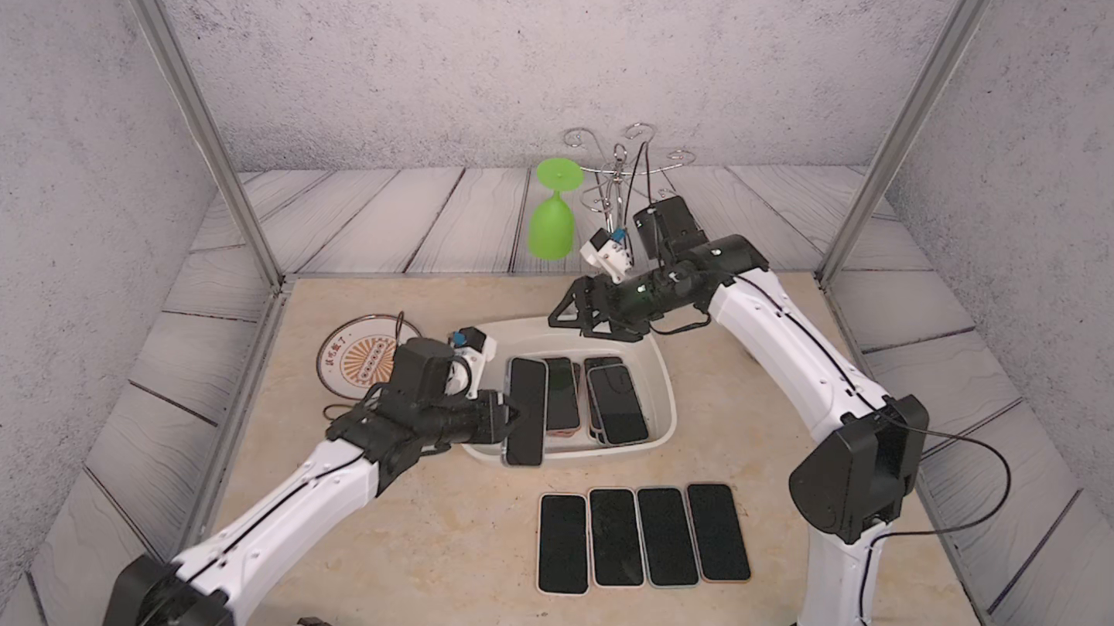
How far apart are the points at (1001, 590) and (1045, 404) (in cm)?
28.5
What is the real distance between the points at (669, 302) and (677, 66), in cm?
45.8
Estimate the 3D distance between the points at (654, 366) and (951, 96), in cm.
62.5
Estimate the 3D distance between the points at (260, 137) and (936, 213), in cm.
114.9
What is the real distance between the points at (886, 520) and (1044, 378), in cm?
41.0
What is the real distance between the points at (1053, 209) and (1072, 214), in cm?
2.6
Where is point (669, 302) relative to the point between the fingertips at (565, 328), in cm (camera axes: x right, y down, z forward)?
11.8, -3.4, -11.1
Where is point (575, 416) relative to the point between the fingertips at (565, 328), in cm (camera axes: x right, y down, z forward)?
3.1, 15.1, 16.3
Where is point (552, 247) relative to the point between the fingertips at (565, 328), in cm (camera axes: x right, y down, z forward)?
-0.7, -13.6, 18.3
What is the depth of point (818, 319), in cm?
116.4
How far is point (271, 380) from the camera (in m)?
1.079
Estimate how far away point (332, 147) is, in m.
1.049
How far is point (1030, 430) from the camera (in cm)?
77.6
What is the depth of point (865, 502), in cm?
52.7
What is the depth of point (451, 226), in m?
1.185
